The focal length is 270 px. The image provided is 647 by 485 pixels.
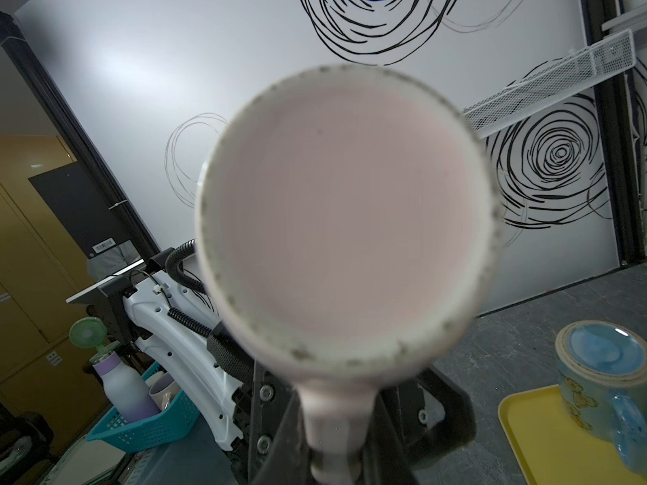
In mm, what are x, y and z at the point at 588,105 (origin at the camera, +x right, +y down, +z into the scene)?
(519, -250, 506)

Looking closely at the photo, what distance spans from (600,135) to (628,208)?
154 millimetres

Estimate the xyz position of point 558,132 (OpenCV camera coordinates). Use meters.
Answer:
(0.475, -0.208, 0.526)

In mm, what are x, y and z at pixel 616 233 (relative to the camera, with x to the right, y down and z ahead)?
(637, -20, 562)

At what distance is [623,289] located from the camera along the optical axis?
19.05 inches

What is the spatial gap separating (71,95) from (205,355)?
2.169ft

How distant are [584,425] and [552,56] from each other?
57.3 centimetres

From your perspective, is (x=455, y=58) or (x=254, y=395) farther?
(x=455, y=58)

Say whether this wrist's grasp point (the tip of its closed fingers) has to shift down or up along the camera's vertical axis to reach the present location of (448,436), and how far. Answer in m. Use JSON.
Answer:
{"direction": "down", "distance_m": 0.027}

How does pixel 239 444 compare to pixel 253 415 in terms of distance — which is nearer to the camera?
pixel 253 415

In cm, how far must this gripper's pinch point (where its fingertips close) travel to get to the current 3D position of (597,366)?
36.8

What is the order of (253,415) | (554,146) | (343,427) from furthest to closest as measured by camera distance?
(554,146), (253,415), (343,427)

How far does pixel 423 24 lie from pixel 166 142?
22.64 inches

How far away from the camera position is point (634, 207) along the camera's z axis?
1.712ft

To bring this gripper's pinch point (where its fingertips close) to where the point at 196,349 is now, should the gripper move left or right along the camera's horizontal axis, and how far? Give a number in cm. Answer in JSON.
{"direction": "left", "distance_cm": 14.3}

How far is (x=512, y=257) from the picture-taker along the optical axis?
611 millimetres

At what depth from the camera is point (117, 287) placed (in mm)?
328

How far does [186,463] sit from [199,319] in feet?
1.634

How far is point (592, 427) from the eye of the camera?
323 millimetres

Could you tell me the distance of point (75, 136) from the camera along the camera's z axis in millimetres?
614

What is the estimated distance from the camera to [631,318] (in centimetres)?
43.3

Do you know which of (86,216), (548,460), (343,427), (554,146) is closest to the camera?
(343,427)

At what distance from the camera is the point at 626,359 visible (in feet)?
0.921

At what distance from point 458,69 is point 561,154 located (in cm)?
27.2

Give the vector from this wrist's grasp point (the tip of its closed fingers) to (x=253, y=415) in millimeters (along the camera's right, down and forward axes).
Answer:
(-39, 35, 50)

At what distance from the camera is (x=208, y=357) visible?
0.303m

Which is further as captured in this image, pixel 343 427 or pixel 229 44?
pixel 229 44
